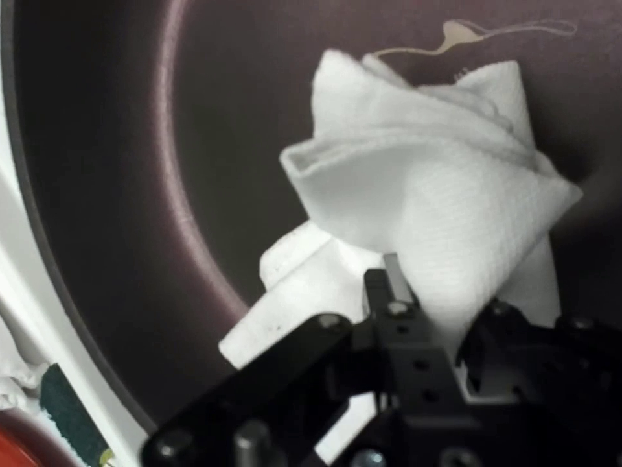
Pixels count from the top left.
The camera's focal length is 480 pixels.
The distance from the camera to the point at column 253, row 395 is 9.4 centimetres.
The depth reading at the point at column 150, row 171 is 24.0 centimetres.
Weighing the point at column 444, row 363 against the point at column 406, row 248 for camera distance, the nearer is the point at column 444, row 363.
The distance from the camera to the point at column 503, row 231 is 12.7 centimetres.
